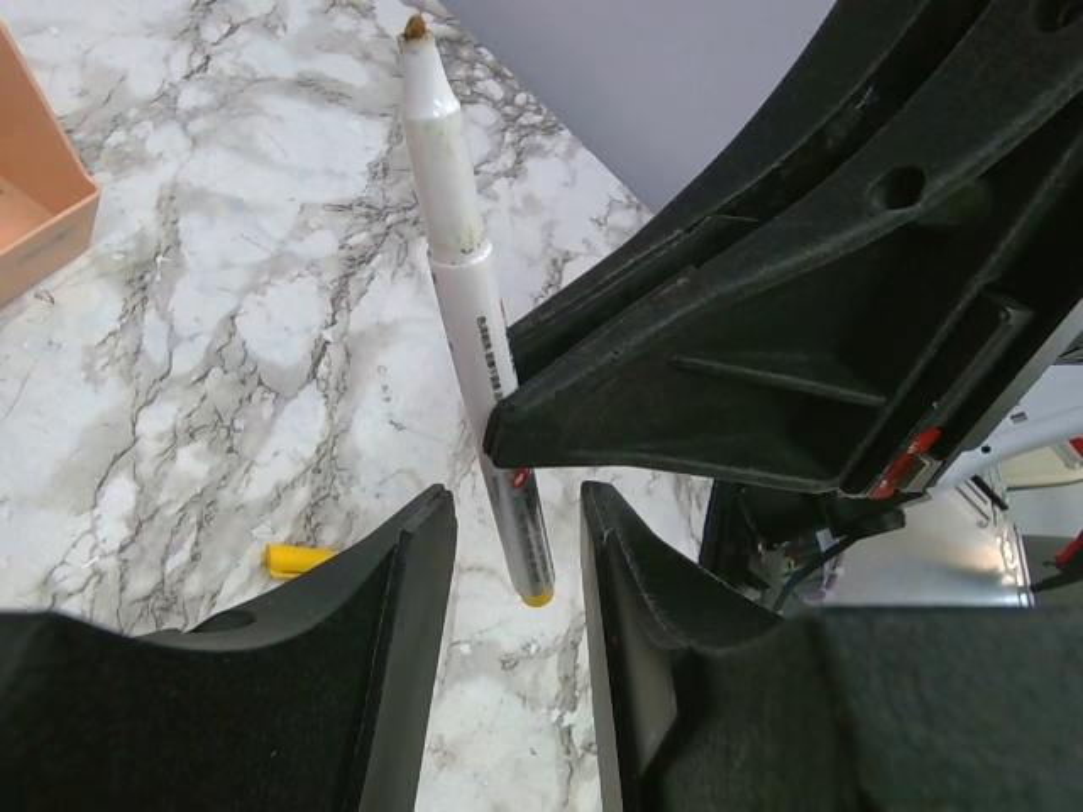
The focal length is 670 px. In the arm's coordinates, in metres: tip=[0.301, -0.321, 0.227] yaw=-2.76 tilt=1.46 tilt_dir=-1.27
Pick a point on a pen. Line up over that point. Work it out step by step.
Pen: pixel (461, 249)
Going straight down, the gripper lands at: (515, 497)
Error right in the image ≈ -0.043 m
Error up in the image ≈ 0.009 m
Image right, in the arm's axes = (cos(yaw), sin(yaw)) = (cos(-2.76), sin(-2.76)) = (-0.928, -0.372)
Image up, in the arm's axes = (-sin(yaw), cos(yaw)) = (0.372, -0.928)
Move = error right × image right + error up × image up = -0.043 × (-0.928, -0.372) + 0.009 × (0.372, -0.928) = (0.043, 0.008) m
Target = tip + move = (0.301, -0.321) + (0.043, 0.008) = (0.344, -0.313) m
Distance to move = √(0.043² + 0.008²) = 0.044 m
Already lined up (within 0.02 m)? 0.044 ≥ 0.02, so no
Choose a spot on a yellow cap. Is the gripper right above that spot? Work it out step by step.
Yellow cap: pixel (288, 562)
Going straight down, the gripper lands at: (515, 497)
Error right in the image ≈ 0.003 m
Error up in the image ≈ 0.043 m (measured in the arm's xy plane; from this camera angle, the point appears below the landing spot)
Image right, in the arm's axes = (cos(yaw), sin(yaw)) = (cos(-2.76), sin(-2.76)) = (-0.928, -0.372)
Image up, in the arm's axes = (-sin(yaw), cos(yaw)) = (0.372, -0.928)
Move = error right × image right + error up × image up = 0.003 × (-0.928, -0.372) + 0.043 × (0.372, -0.928) = (0.013, -0.041) m
Target = tip + move = (0.301, -0.321) + (0.013, -0.041) = (0.314, -0.362) m
Distance to move = √(0.013² + (-0.041)²) = 0.043 m
Lined up (within 0.02 m)? 0.043 ≥ 0.02, so no
